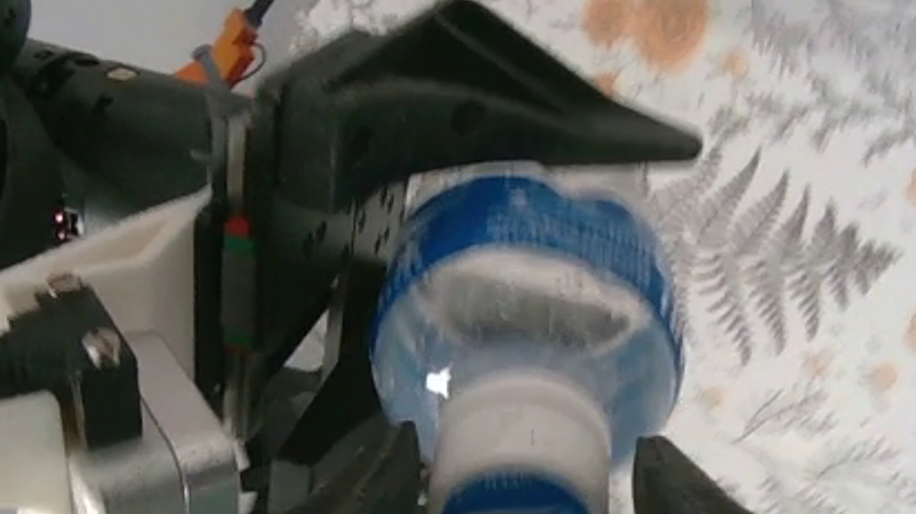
Right now, the cap is 16 mm from the gripper tips.
